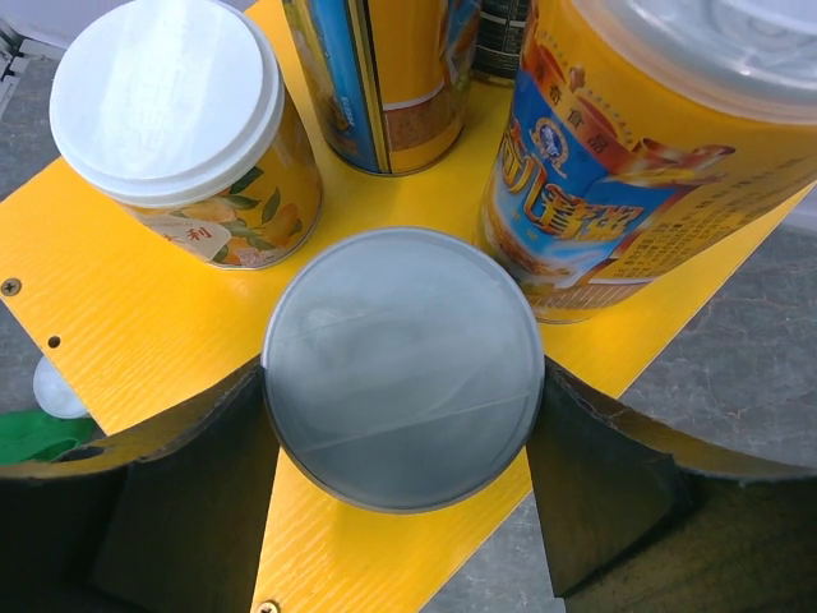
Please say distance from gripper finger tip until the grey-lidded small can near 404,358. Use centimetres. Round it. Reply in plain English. Distance from the claw tips to the grey-lidded small can near 404,358 is estimated at 3 centimeters.
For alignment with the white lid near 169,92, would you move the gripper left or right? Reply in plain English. The white lid near 169,92 lies to the gripper's left.
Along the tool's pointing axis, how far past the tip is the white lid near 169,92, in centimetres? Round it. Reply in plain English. In the pointing direction, the distance still to close between the jaws and the white lid near 169,92 is 5 centimeters.
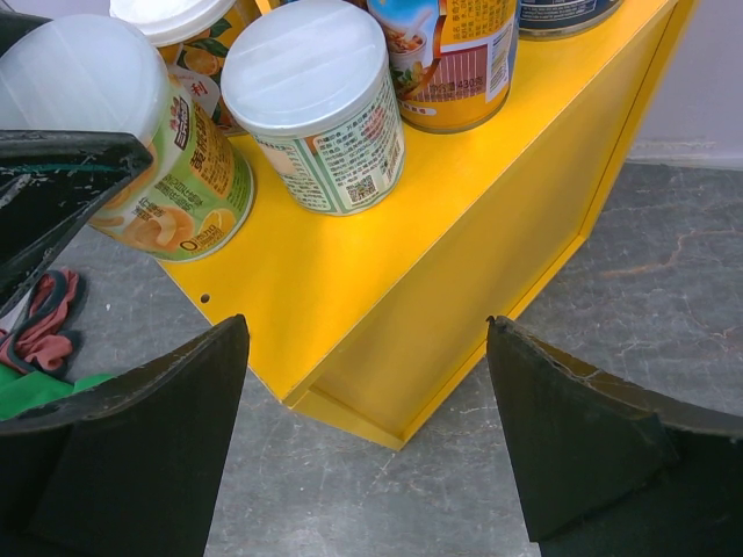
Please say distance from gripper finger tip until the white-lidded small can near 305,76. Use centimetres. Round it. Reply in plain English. Distance from the claw tips to the white-lidded small can near 305,76 is estimated at 10 centimeters.
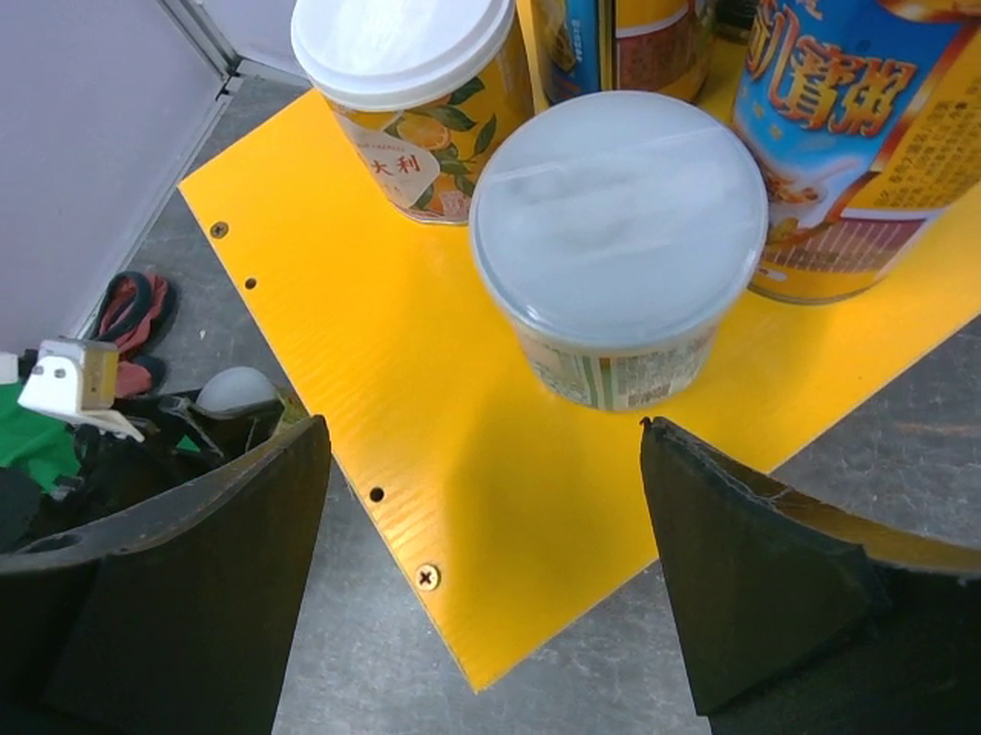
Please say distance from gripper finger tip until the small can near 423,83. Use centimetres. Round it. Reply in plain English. Distance from the claw tips to the small can near 423,83 is estimated at 9 centimeters.
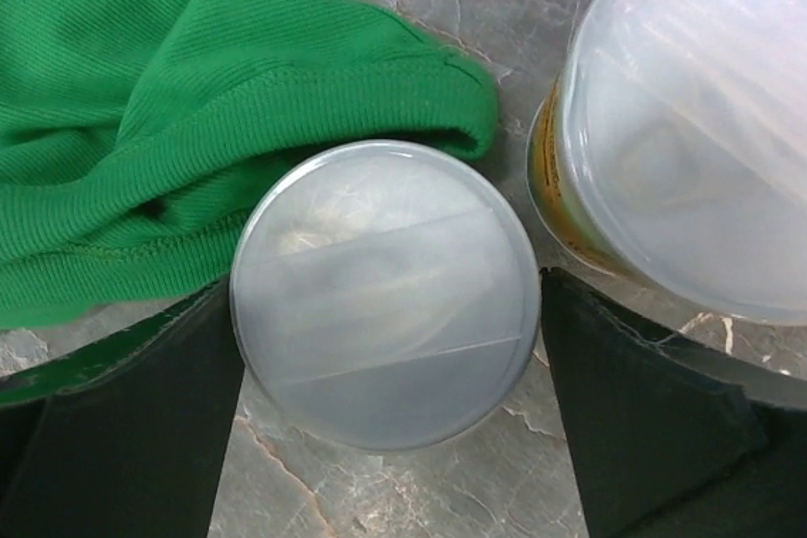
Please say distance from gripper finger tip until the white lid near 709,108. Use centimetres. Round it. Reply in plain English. Distance from the claw tips to the white lid near 709,108 is estimated at 9 centimeters.
